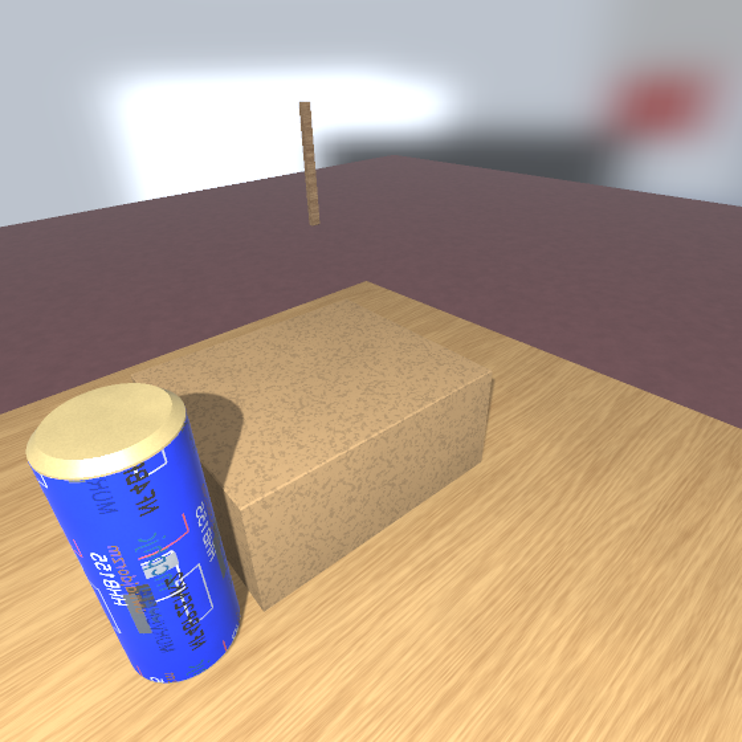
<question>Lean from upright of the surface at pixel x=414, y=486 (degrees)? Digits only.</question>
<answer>0</answer>
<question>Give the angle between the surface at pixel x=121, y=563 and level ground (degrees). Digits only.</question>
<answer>90</answer>
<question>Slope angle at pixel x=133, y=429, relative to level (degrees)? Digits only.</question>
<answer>0</answer>
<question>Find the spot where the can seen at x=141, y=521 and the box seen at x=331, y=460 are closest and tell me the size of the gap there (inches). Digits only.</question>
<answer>0.3</answer>
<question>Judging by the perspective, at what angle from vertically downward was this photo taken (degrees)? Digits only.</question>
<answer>58</answer>
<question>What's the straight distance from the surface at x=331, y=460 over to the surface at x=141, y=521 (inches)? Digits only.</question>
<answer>3.7</answer>
